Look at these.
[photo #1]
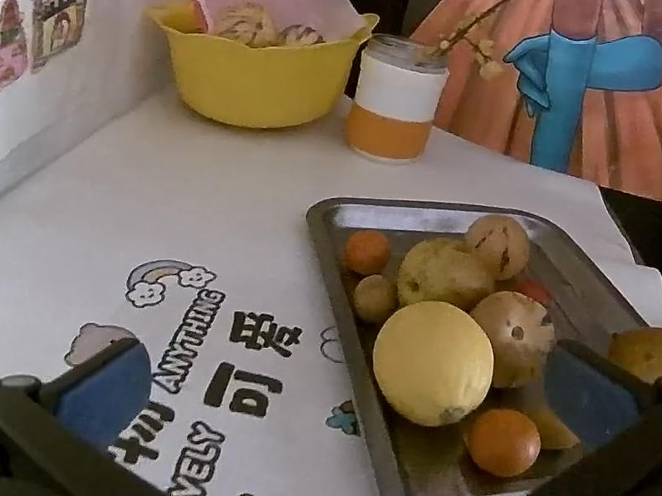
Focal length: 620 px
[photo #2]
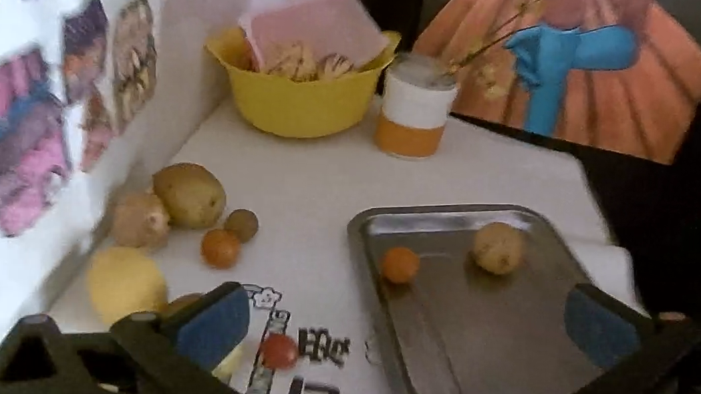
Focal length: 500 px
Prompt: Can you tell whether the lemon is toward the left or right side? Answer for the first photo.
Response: right

